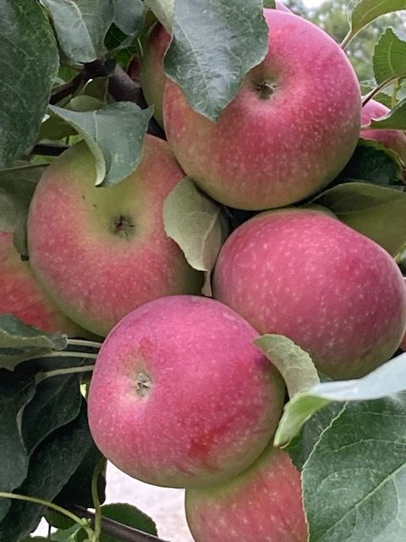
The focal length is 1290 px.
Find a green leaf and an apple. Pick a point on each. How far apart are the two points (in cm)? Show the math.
Green leaf: at (194, 224), depth ≈ 49.5 cm
Apple: at (106, 238), depth ≈ 50.6 cm
Gap across the image ≈ 3.5 cm
Depth gap = 50.6 − 49.5 = 1.1 cm
Total distance = √(gap across the image² + depth gap²) = √(3.5² + 1.1²) = 3.7 cm
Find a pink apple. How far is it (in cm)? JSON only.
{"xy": [273, 123], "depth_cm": 48.1}
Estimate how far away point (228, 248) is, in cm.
49.8
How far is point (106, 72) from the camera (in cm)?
52.0
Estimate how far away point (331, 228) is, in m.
0.483
